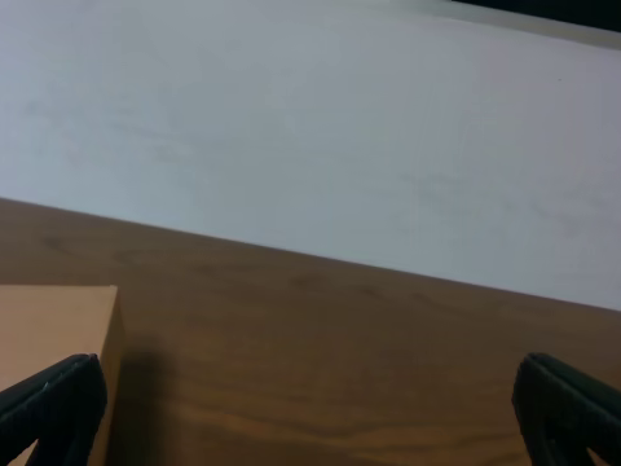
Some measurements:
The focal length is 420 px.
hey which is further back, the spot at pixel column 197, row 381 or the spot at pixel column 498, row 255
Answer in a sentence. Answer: The spot at pixel column 498, row 255, it's more distant.
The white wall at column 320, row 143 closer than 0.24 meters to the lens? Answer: No.
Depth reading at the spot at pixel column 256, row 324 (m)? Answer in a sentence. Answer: It's 0.464 meters away.
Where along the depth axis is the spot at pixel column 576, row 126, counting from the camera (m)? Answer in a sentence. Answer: Its depth is about 0.579 meters.
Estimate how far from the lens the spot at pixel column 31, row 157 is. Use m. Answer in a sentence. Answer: The camera is 0.589 meters from the spot at pixel column 31, row 157.
